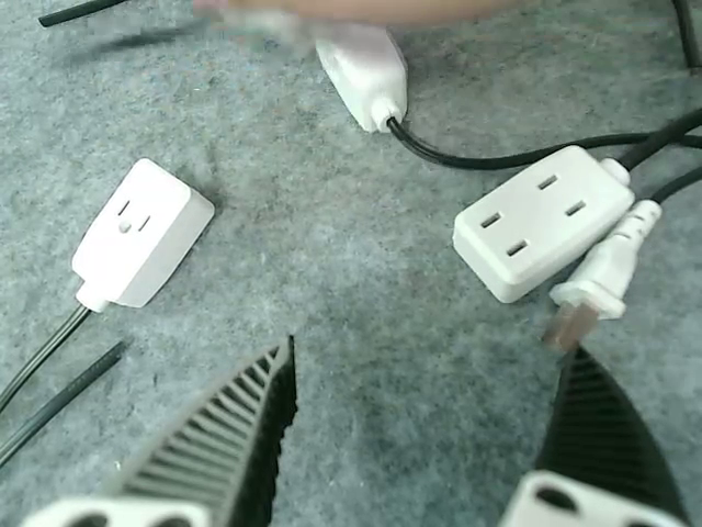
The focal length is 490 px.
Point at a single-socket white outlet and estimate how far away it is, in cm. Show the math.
Position in the image: (144, 233)
Edges: (89, 308), (180, 181)
Size in pixels = √((180 − 89)² + (308 − 181)²) = 156 px
Actual size ≈ 5.1 cm
Distance = focal length × actual size / size in pixels = 490 × 5.1 / 156 = 16.0 cm
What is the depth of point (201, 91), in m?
0.19
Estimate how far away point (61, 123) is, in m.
0.20
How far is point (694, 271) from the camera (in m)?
0.14
